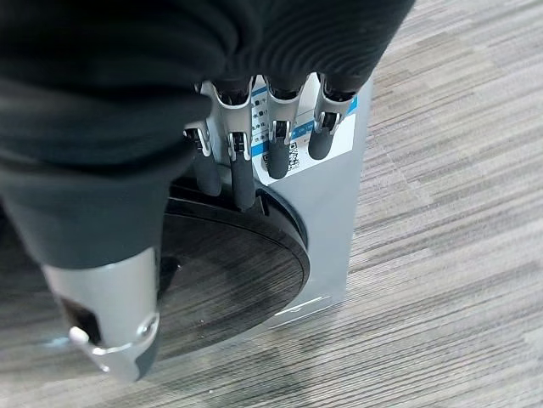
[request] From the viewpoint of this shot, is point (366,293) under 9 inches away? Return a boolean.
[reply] false
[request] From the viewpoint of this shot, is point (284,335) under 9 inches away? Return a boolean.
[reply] false
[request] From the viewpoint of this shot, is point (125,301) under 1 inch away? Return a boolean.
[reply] false
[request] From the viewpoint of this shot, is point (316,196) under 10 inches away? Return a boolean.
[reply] true
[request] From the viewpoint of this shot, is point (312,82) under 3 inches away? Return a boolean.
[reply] false
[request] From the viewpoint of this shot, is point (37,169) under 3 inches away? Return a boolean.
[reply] true
